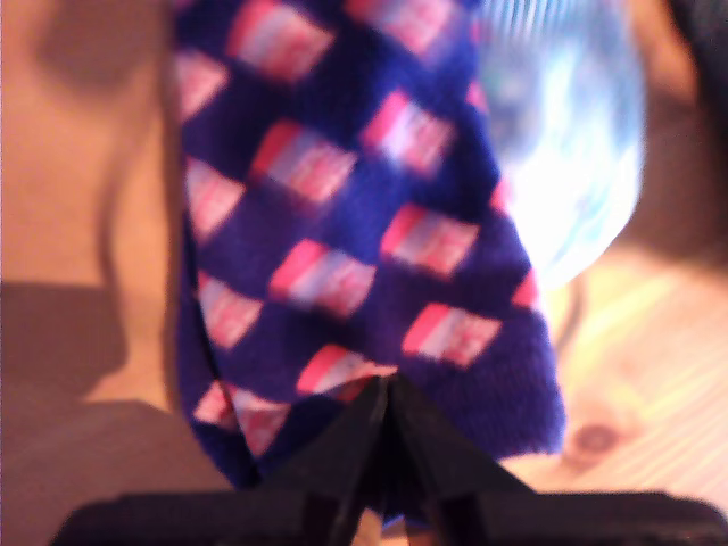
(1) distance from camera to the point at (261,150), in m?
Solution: 0.139
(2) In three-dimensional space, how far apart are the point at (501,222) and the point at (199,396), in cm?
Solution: 9.5
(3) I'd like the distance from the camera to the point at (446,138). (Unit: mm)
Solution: 143
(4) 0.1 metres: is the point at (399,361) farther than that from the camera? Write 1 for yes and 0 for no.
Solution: 1
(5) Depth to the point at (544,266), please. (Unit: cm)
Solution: 16.1
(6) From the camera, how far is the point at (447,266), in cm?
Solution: 13.7
